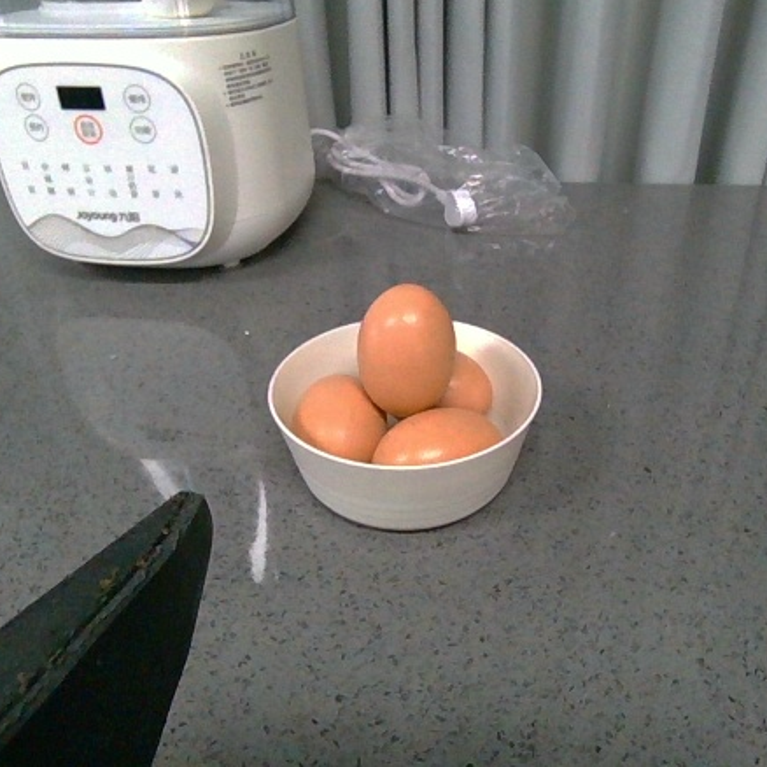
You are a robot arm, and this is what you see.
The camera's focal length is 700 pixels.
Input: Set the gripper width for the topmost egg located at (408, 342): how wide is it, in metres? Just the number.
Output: 0.041
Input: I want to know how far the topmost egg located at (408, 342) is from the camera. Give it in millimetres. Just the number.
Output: 288
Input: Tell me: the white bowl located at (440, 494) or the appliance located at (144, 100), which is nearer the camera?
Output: white bowl
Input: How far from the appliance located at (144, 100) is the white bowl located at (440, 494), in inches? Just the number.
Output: 12.5
